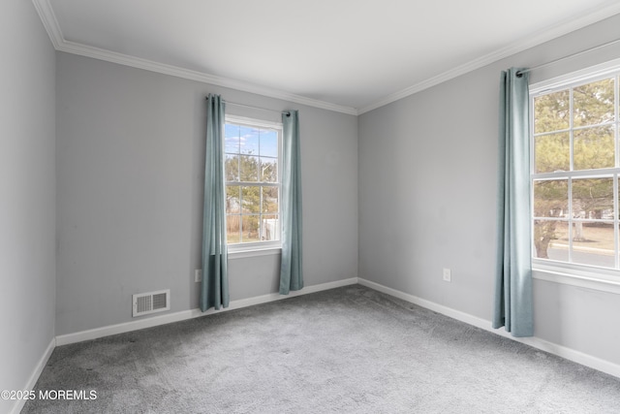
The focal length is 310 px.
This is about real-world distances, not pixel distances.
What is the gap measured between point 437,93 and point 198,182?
9.07 ft

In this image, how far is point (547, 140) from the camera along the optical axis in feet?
8.54

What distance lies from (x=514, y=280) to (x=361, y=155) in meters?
2.53

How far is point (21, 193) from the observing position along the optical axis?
182cm

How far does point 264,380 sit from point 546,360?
84.5 inches

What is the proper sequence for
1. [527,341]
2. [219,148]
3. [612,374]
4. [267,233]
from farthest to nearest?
1. [267,233]
2. [219,148]
3. [527,341]
4. [612,374]

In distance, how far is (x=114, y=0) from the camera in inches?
82.3

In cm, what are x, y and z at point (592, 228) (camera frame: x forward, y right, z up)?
(236, 218, -16)

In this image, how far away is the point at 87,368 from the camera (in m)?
2.23

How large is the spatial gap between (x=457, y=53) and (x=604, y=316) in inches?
94.7

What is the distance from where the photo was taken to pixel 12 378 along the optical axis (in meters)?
1.68

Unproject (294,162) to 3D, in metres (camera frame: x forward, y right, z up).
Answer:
(3.82, -0.19, 0.56)

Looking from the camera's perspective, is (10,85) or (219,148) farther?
(219,148)

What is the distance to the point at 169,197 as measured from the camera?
10.1 feet

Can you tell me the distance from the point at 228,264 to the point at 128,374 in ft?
4.71

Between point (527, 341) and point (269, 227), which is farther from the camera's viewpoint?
point (269, 227)

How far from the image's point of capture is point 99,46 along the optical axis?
8.74 ft

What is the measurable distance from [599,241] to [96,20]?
4.17 meters

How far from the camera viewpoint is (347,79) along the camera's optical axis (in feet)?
11.2

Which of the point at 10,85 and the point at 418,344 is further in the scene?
the point at 418,344

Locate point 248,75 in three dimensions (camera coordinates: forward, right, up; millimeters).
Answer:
(3273, -657, 1407)

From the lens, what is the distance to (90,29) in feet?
7.95

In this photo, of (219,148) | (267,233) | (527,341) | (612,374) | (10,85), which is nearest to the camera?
(10,85)
